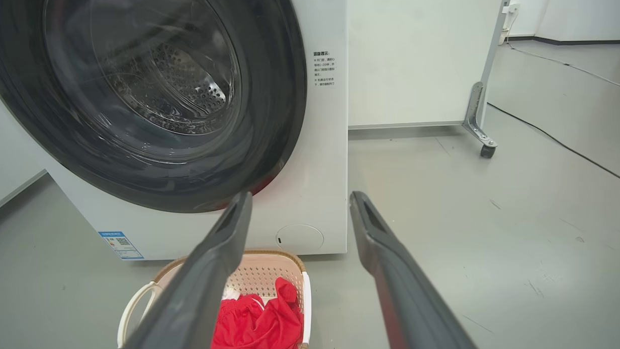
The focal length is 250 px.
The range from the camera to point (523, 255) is 0.552 metres.
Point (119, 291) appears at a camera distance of 0.622 metres.
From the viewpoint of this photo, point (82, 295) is 0.622 metres away.
